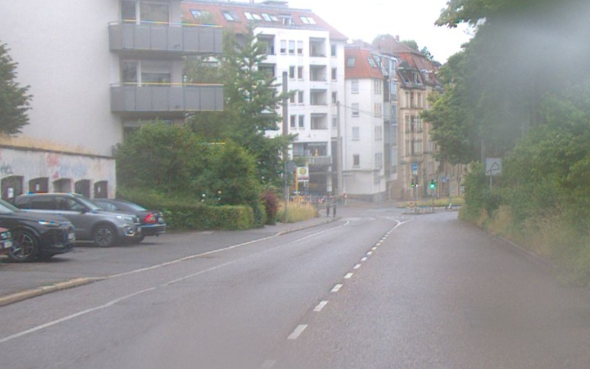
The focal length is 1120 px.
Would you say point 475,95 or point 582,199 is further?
point 475,95

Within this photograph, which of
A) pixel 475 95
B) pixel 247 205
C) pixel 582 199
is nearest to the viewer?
pixel 582 199

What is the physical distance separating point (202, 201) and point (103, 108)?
7.46 m

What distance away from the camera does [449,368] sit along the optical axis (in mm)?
9924

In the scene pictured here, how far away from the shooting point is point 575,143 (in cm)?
2221

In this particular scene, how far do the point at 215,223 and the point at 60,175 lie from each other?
9323 mm

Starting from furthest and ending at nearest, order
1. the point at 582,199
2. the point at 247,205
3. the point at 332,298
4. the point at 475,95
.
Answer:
the point at 247,205 > the point at 475,95 > the point at 582,199 > the point at 332,298

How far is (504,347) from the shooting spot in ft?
37.1

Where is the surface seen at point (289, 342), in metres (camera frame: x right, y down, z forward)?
(-0.05, 1.55, 11.69)

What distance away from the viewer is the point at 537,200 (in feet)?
98.4

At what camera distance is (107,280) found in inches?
887

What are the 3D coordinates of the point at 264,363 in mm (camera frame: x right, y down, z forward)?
(-281, 1555, 10397)

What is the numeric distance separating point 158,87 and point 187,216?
33.5ft

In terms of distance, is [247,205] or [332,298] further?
[247,205]

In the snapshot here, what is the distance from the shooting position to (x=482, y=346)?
37.2 feet

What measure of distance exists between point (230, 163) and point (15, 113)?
9869mm

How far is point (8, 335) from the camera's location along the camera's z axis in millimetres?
13497

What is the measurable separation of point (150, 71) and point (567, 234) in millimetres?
33632

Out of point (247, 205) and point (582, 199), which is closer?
point (582, 199)

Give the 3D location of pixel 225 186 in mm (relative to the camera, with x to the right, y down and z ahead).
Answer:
(-3155, 87, 52351)

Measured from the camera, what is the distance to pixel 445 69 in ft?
155

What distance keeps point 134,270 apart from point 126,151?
1106 inches

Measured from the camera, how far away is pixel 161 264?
27.9m
